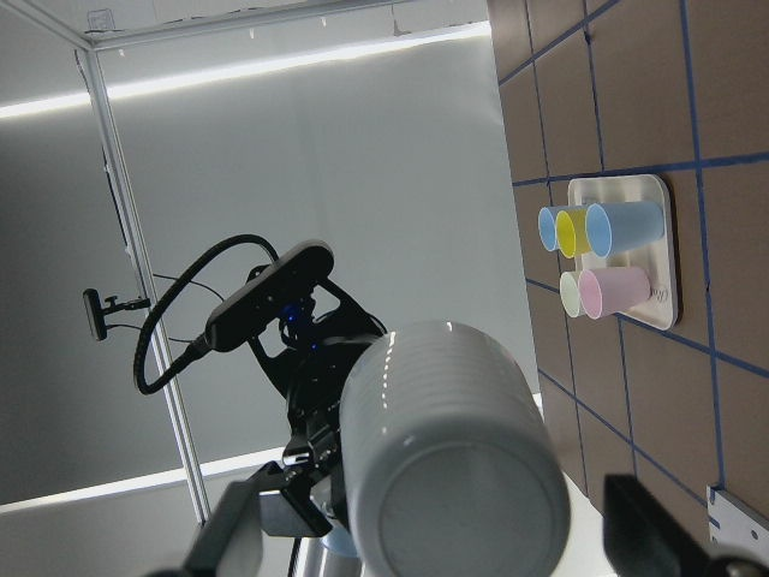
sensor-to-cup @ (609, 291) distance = 0.813 metres
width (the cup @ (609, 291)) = 0.064 metres
